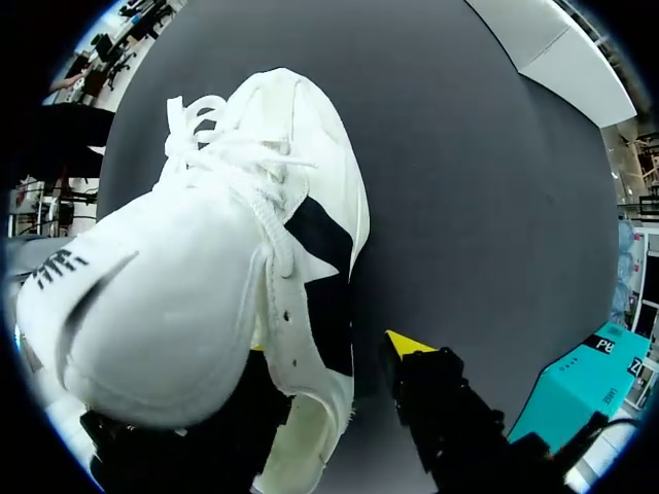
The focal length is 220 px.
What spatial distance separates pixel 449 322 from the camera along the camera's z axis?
16.8cm

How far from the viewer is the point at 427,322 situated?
0.552 feet

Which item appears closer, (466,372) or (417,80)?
(417,80)

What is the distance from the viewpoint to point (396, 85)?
5.97 inches

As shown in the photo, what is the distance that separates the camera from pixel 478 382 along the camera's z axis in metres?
0.172

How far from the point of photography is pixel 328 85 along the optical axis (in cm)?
15.4

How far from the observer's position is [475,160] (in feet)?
0.510

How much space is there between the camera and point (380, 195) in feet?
0.529

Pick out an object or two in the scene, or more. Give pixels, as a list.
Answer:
- shoe (186, 298)
- teal box (577, 382)

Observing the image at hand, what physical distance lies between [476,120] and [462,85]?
46mm

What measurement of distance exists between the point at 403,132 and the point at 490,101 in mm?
124

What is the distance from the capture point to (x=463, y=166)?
0.157m

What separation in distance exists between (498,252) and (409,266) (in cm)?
9.0

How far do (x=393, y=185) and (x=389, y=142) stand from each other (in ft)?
0.123

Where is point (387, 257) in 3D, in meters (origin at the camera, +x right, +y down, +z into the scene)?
(0.033, 0.004, 0.165)

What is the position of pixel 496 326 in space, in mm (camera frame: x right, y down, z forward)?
(150, 73, 167)
